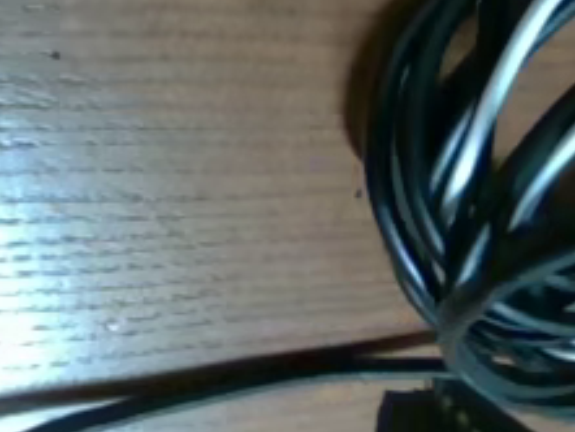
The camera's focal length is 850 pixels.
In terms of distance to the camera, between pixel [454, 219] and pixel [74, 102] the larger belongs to pixel [454, 219].
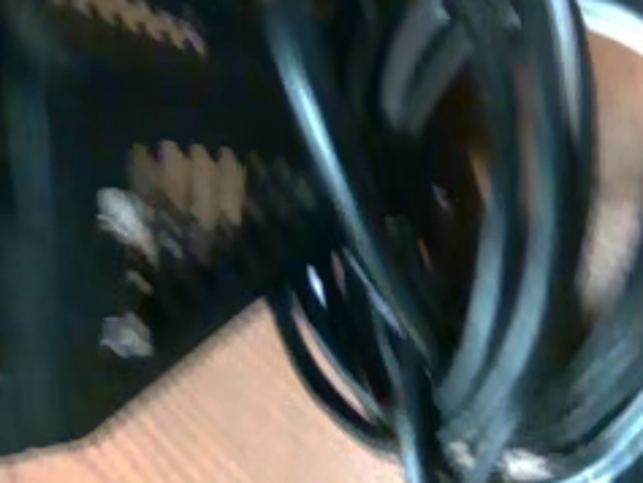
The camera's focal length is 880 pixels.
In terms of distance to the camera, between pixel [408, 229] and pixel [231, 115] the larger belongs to pixel [408, 229].
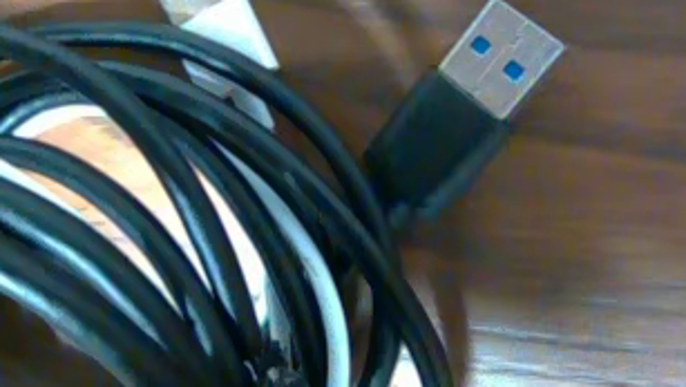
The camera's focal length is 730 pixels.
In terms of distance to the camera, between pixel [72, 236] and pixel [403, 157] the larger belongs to pixel [403, 157].
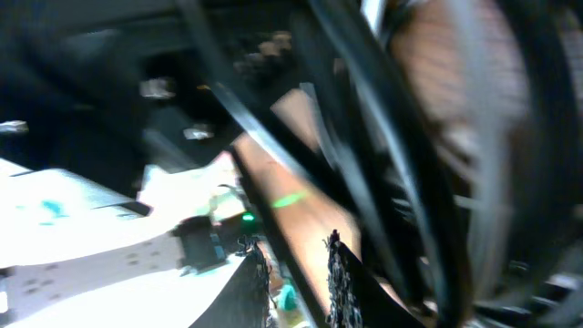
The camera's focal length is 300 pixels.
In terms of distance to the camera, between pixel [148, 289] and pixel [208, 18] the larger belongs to pixel [148, 289].
